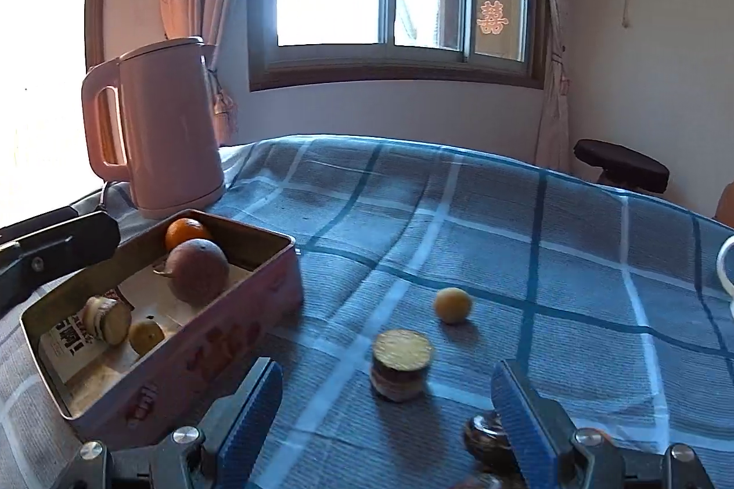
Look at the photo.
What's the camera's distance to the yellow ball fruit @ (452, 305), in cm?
Around 24.6 cm.
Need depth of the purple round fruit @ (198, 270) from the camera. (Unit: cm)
That's 23.6 cm.
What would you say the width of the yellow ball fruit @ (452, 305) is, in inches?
Maybe 1.1 in.
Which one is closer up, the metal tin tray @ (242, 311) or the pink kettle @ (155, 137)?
The metal tin tray, I think.
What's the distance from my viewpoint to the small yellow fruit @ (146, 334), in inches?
About 7.8 in.
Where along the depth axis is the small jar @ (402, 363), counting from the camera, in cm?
Roughly 18.3 cm from the viewpoint.
